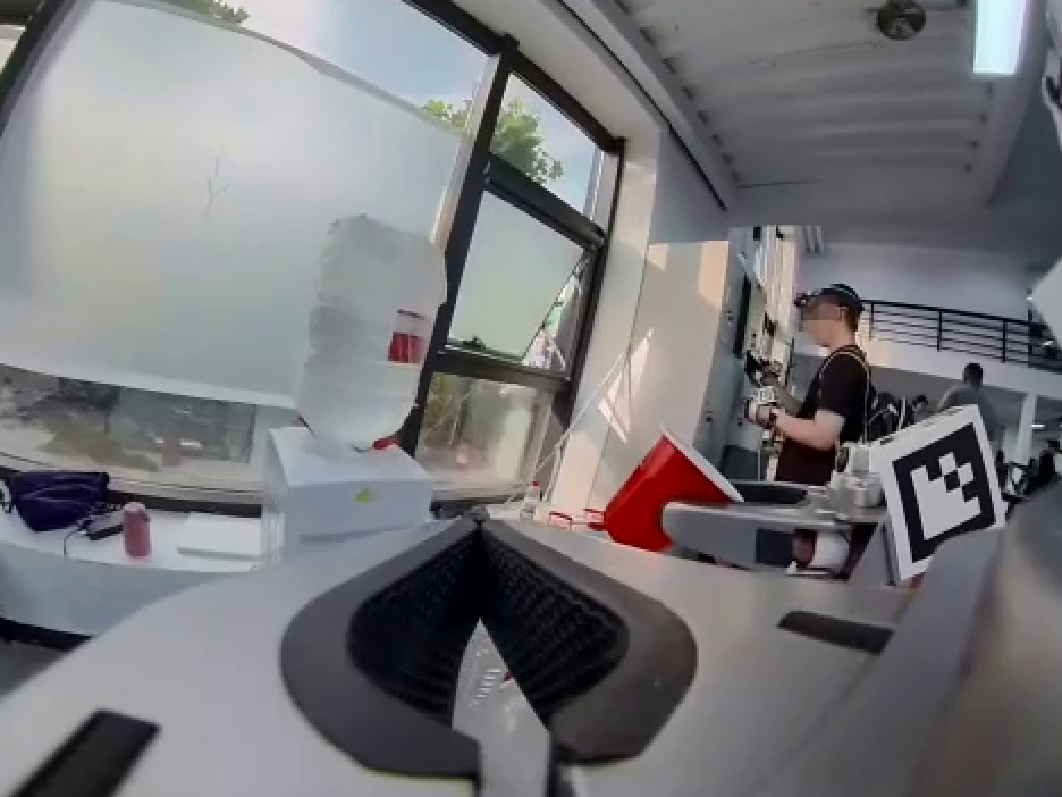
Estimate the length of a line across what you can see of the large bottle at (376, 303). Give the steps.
Real span ≈ 41.5 cm
Edge pixels: (342, 441), (395, 230)
Span in the image = sqrt((395 - 342)^2 + (441 - 230)^2) = 218 px
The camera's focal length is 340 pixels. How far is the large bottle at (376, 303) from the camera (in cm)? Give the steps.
Distance from the camera = focal length * real span / span in the image = 340 * 41.5 / 218 = 64.7 cm
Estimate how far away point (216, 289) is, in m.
0.90
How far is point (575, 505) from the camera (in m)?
1.68
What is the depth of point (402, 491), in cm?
63.6
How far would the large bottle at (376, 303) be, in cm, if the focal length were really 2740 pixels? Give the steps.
Distance from the camera = focal length * real span / span in the image = 2740 * 41.5 / 218 = 521.6 cm
